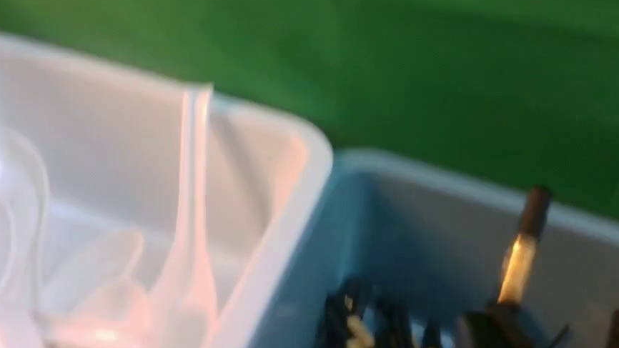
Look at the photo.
Query: Please report the distance between the lens and point (263, 46). [millimeters]
Result: 330 millimeters.
Query: Which is more close to camera, point (447, 247) or point (434, 16)?
Result: Point (434, 16).
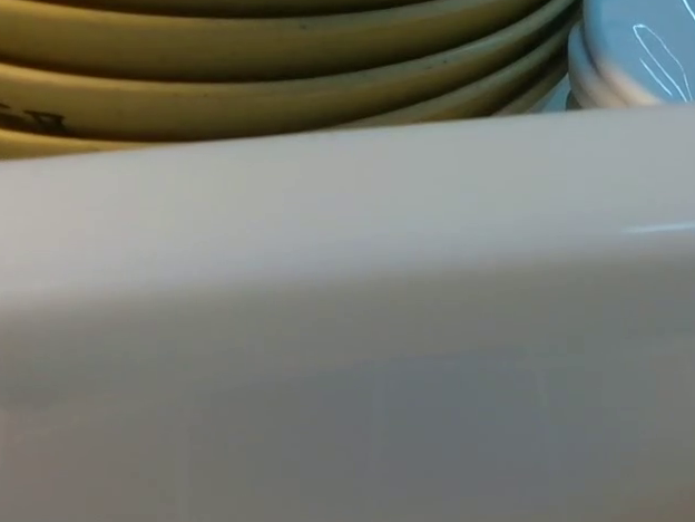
Query: Please report the distance between the lens and point (61, 79). [millimeters]
Result: 217 millimeters.
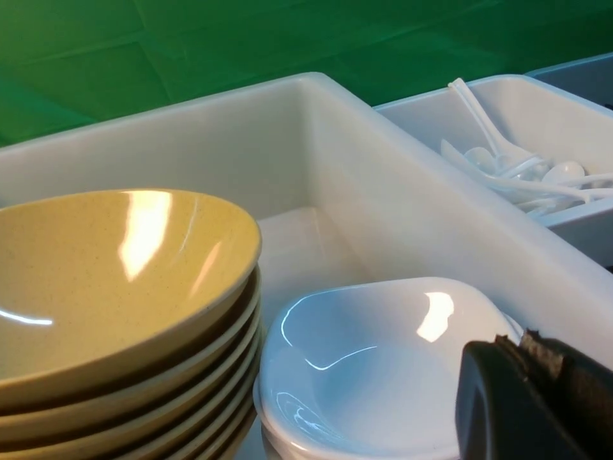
Query: Please report the distance between the lens and point (491, 388). [millimeters]
Result: 97 millimeters.
